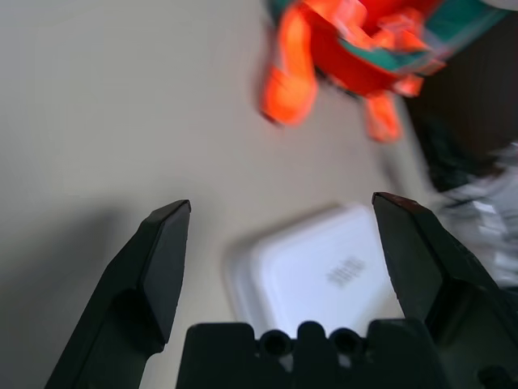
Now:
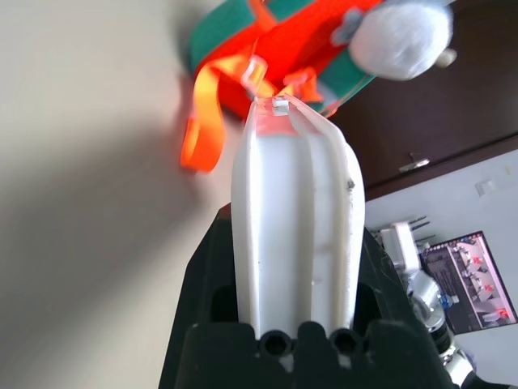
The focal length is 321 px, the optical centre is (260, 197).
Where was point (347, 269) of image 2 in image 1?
moved
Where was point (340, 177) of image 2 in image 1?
moved
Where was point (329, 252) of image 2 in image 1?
moved
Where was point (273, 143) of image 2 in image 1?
moved
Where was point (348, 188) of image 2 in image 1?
moved
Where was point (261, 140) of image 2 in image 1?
moved
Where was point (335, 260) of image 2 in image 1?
moved
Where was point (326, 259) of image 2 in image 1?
moved
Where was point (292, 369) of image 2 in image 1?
on the gripper
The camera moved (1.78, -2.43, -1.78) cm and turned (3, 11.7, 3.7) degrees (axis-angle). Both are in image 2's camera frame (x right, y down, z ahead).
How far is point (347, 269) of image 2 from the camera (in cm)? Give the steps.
In image 1: it moved, so can't triangulate
Depth ≈ 7.3 cm
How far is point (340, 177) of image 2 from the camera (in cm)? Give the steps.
In image 1: it moved, so can't triangulate
Depth ≈ 7.1 cm
